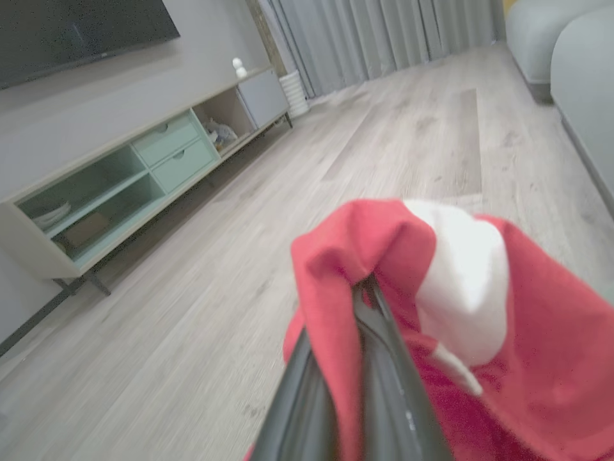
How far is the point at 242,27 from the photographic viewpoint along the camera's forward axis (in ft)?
9.179

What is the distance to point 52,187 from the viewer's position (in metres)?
1.558

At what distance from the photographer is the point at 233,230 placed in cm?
147.5

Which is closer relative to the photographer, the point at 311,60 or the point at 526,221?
the point at 526,221

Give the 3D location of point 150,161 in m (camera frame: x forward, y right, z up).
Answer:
(1.642, -0.758, 0.335)

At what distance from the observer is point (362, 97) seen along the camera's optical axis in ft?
8.742

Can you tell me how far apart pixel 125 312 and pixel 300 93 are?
2.362 meters

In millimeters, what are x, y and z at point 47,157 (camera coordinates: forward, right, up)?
(1606, -1218, 342)

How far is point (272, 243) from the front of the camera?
1226mm

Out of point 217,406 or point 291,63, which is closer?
point 217,406

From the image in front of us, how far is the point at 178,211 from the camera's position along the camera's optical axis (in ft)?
6.704

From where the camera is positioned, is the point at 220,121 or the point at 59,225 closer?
the point at 59,225

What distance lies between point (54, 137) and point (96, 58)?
46.6 centimetres

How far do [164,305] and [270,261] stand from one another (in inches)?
16.51

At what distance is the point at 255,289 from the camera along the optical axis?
3.372ft

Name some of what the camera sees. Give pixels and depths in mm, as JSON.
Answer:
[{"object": "low cabinet", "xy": [130, 179], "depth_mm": 1611}, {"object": "wood floor", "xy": [322, 161], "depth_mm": 1758}]

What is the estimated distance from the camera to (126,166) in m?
1.657

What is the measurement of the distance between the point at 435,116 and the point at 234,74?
1755 mm
